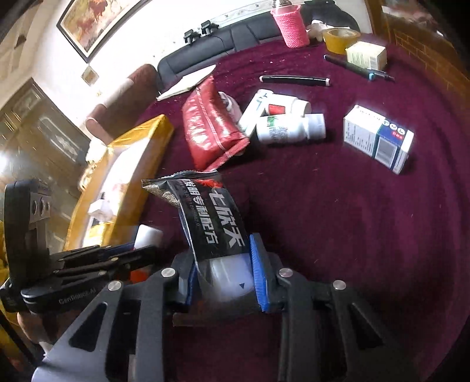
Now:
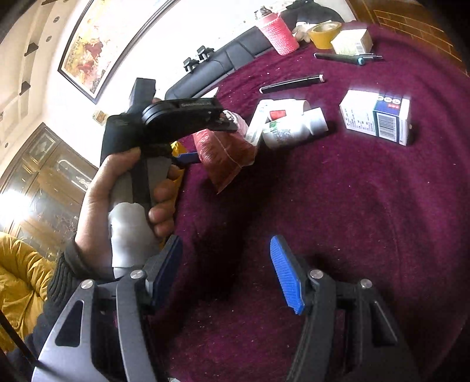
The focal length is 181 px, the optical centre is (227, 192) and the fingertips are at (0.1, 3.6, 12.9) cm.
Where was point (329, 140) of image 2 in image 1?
[323, 148]
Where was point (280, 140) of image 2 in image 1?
[275, 137]
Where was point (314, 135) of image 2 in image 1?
[310, 139]
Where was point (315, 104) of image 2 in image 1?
[316, 107]
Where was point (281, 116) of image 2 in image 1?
[280, 113]
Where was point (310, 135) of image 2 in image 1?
[306, 138]
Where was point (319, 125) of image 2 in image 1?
[317, 131]
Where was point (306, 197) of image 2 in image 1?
[291, 201]
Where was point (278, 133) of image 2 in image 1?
[274, 130]
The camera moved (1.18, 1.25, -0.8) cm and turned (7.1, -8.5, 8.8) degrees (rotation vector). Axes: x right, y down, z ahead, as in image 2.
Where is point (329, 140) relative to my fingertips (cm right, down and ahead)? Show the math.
In image 1: (323, 148)
Lens distortion: too large to triangulate
Depth ≈ 17.2 cm
Right of the camera ≈ 11.3 cm
Down from the camera ≈ -5.8 cm
Offset = (right, down, depth) - fingertips = (11.3, -5.8, 17.2) - (0.1, 3.6, 12.9) = (11.2, -9.4, 4.3) cm
Between the fingers? no
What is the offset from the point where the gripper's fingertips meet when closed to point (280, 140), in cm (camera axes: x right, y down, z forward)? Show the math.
In image 1: (275, 137)
Lens distortion: too large to triangulate
Depth ≈ 19.6 cm
Right of the camera ≈ 6.1 cm
Down from the camera ≈ -6.0 cm
Offset = (right, down, depth) - fingertips = (6.1, -6.0, 19.6) - (0.1, 3.6, 12.9) = (6.0, -9.6, 6.7) cm
Between the fingers? no
